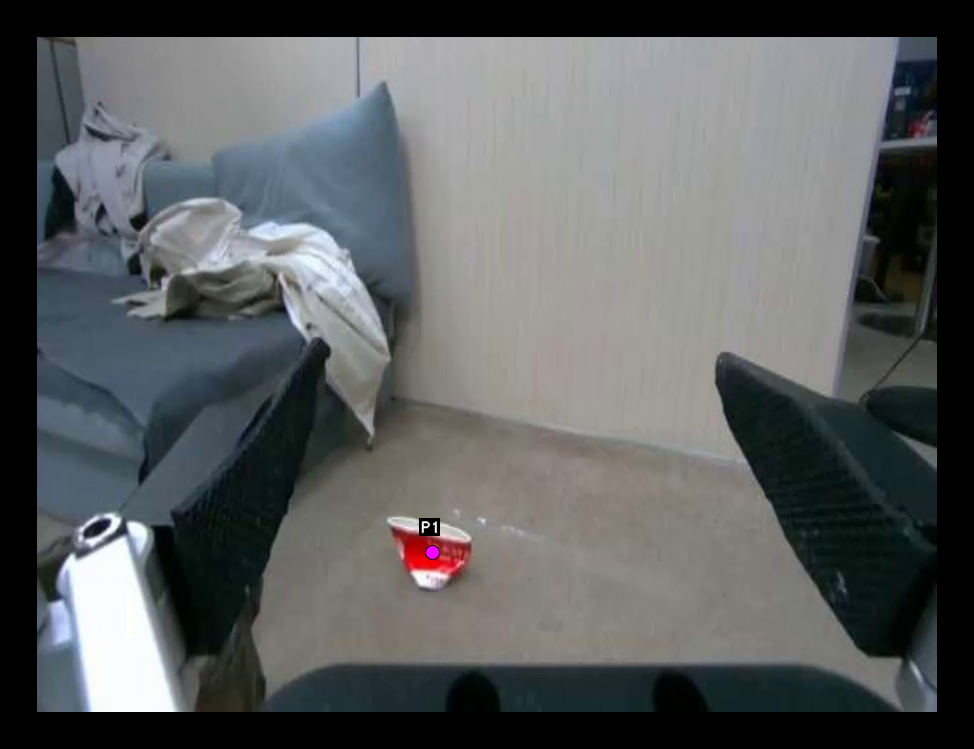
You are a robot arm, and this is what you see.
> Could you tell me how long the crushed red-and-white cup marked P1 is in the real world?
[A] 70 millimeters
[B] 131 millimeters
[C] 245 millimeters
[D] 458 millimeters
[B] 131 millimeters
